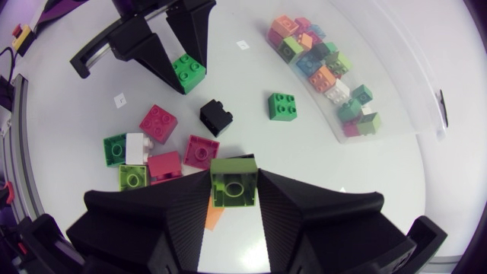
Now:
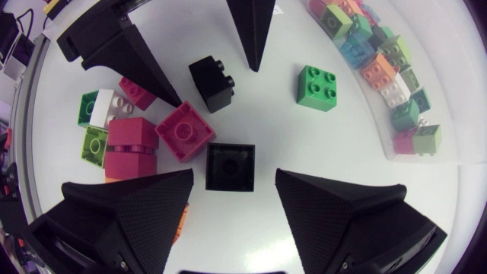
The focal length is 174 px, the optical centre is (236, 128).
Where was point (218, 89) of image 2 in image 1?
[224, 122]
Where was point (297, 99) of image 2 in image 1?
[270, 116]
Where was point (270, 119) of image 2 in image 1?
[255, 133]
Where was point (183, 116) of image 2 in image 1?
[200, 143]
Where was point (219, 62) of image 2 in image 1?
[219, 102]
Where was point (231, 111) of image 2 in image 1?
[227, 133]
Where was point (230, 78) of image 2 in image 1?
[229, 112]
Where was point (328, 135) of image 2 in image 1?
[294, 136]
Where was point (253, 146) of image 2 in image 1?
[252, 155]
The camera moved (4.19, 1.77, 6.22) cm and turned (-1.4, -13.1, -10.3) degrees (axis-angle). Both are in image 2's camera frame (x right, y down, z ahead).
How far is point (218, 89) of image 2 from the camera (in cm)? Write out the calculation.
Same point in image 1: (224, 122)
Lens distortion: small
Corrected for the turn = (224, 122) rotated by (1.4, 13.1, 10.3) degrees = (266, 119)
Shift in x = 266 − 218 = 48 px
Pixels from centre = 266 − 236 = 30 px
Depth = (focal length × move right − pixels from centre × move ahead) ÷ shift = (174 × 4.19 − 30 × 6.22) ÷ 48 = (729.06 − 186.6) ÷ 48 = 542.46 ÷ 48 = 11.3 cm
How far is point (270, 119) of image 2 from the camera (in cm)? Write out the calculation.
Same point in image 1: (255, 133)
Lens distortion: small
Corrected for the turn = (255, 133) rotated by (1.4, 13.1, 10.3) degrees = (296, 136)
Shift in x = 296 − 270 = 26 px
Pixels from centre = 296 − 236 = 60 px
Depth = (focal length × move right − pixels from centre × move ahead) ÷ shift = (174 × 4.19 − 60 × 6.22) ÷ 26 = (729.06 − 373.2) ÷ 26 = 355.86 ÷ 26 = 13.7 cm
